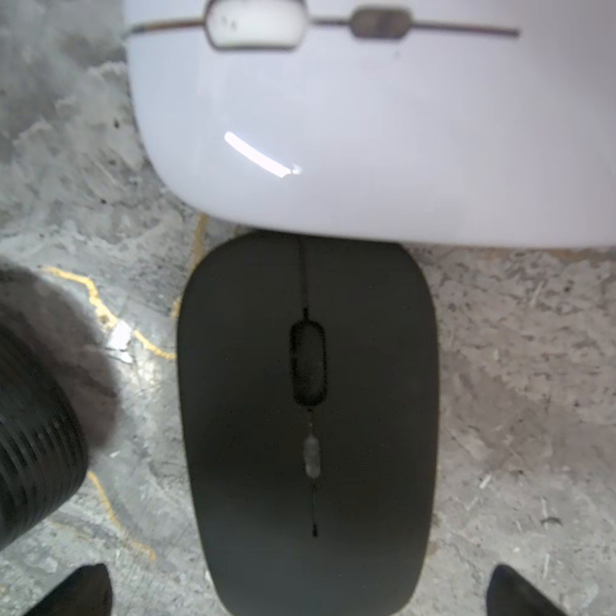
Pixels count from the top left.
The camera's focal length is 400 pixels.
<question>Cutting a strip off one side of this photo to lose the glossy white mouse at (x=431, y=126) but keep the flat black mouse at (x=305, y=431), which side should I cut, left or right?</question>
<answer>right</answer>
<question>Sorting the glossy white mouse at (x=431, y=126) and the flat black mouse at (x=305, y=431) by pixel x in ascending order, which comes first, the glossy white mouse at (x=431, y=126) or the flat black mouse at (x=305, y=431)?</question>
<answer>the flat black mouse</answer>
